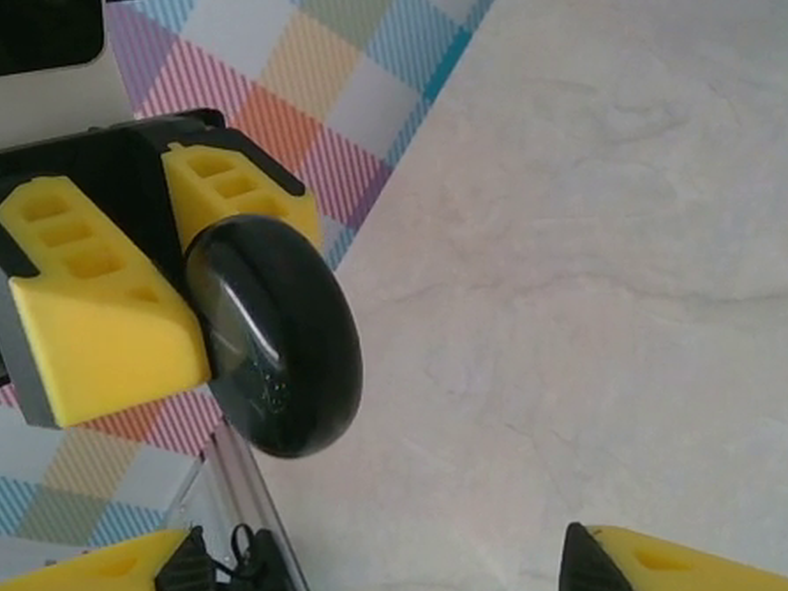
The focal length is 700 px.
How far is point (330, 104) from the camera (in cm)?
76.2
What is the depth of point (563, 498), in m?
0.42
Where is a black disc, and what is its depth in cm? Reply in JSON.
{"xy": [279, 339], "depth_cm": 11.7}
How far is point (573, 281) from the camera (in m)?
0.49
